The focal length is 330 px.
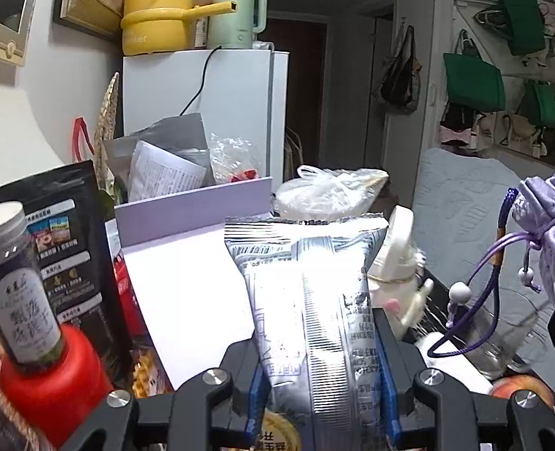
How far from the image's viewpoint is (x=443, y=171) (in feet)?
2.966

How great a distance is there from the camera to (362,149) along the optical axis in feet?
10.370

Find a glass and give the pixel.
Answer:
(511, 339)

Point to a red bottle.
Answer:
(41, 381)

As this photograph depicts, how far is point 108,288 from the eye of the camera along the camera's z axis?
321 mm

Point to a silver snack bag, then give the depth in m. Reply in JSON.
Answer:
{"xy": [316, 323], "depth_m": 0.088}

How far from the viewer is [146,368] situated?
1.070ft

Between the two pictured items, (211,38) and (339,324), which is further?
(211,38)

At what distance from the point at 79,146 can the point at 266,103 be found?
566 millimetres

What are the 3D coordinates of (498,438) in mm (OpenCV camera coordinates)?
(53, 54, 54)

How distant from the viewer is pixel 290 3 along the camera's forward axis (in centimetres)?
288.9

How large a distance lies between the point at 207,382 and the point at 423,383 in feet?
0.186

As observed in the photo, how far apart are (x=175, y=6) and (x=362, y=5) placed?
2642mm

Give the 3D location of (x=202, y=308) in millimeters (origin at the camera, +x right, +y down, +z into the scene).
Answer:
(-85, 92, 350)

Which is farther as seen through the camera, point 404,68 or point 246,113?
point 404,68

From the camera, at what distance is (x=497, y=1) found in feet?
4.687

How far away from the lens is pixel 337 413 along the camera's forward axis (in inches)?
2.92

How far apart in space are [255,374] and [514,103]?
104.00 inches

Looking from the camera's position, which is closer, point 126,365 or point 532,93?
point 126,365

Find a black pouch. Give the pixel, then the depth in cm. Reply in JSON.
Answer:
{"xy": [52, 233], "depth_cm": 26.7}

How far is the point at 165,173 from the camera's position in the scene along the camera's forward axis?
49.6cm

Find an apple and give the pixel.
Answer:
(522, 389)
